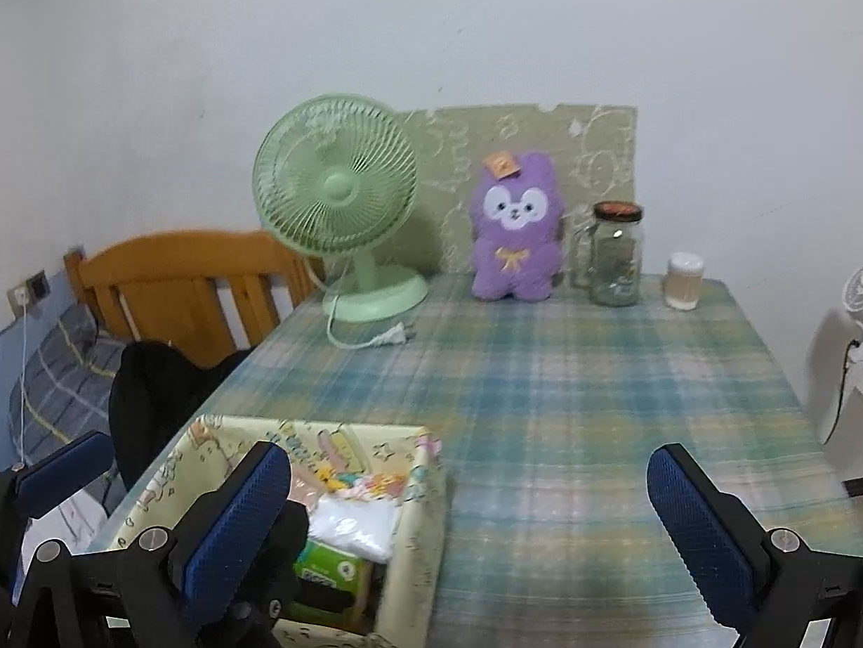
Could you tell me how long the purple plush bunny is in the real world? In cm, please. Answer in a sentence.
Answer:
I'd put the purple plush bunny at 18.4 centimetres.
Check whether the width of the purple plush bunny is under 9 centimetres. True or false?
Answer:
False
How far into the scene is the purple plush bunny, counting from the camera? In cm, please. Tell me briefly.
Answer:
Estimated at 60.5 centimetres.
